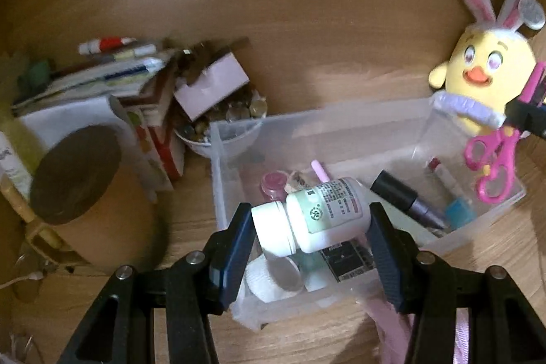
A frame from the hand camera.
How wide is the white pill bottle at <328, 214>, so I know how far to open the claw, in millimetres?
27 millimetres.

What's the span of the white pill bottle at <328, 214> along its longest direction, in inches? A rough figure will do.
2 inches.

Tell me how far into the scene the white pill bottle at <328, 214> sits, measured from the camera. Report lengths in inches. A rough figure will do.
4 inches.

